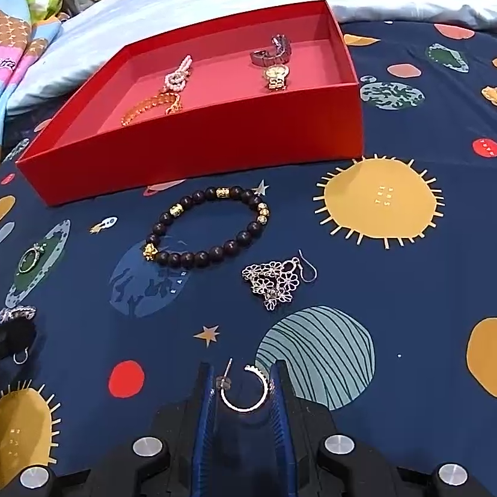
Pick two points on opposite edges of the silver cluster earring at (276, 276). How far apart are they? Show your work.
Actual span ≈ 3.0 cm
Endpoints: (256, 294), (302, 255)
Span in pixels = √((302 - 256)² + (294 - 255)²) = 60 px
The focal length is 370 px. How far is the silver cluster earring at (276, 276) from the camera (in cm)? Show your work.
Depth = focal length × actual span / span in pixels = 370 × 3.0 / 60 = 18.5 cm
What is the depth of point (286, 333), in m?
0.159
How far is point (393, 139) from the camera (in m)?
0.212
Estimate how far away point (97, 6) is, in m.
0.746
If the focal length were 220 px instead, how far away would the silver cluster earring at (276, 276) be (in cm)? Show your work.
Depth = focal length × actual span / span in pixels = 220 × 3.0 / 60 = 11.0 cm
